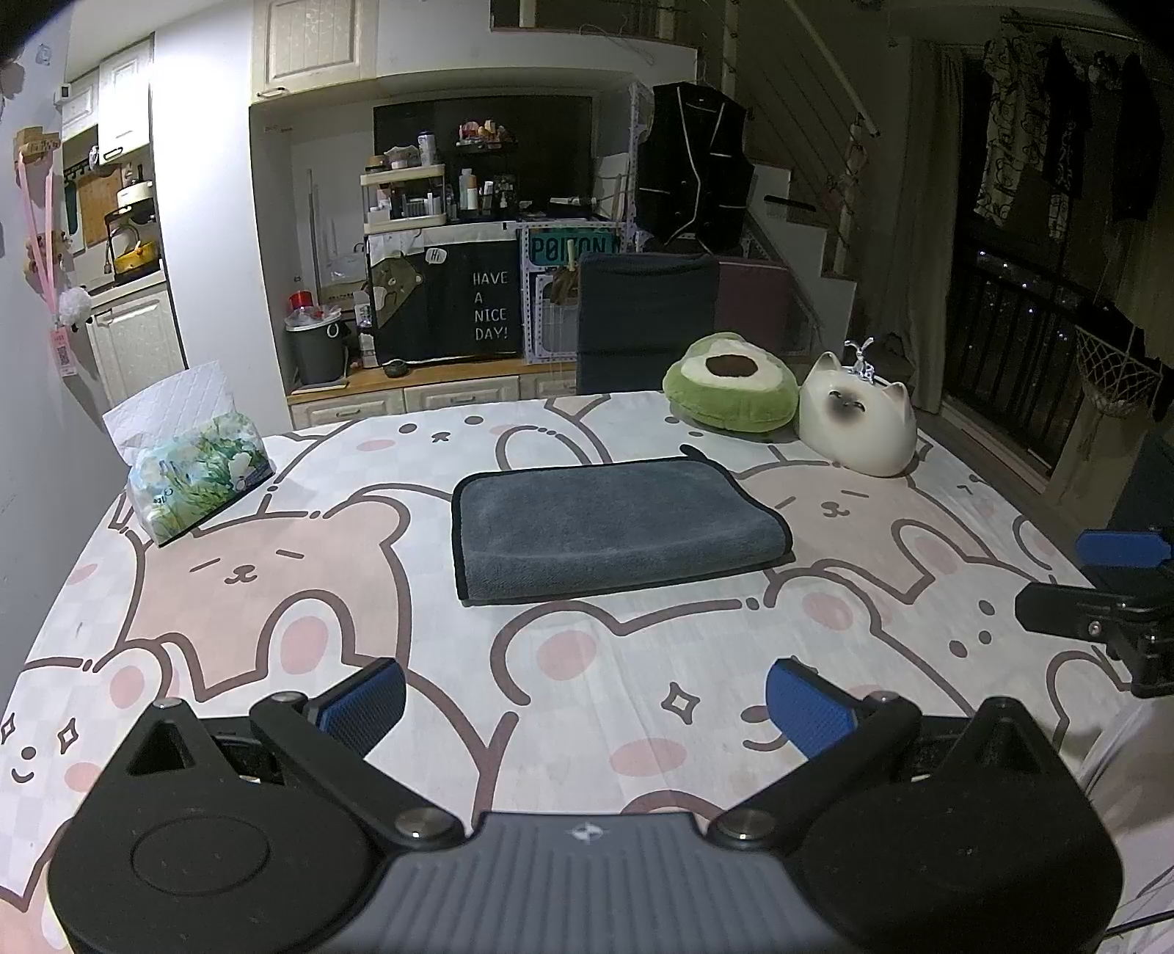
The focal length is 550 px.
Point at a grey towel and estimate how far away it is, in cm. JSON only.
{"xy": [612, 524], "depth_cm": 51.2}
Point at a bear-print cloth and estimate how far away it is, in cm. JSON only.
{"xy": [292, 588], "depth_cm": 44.6}
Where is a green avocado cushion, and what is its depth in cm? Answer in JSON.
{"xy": [730, 380], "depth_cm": 64.2}
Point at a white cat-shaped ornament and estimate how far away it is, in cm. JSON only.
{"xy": [859, 423], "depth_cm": 59.9}
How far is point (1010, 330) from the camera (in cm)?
211.8
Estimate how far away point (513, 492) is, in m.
0.550
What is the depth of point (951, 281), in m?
2.354
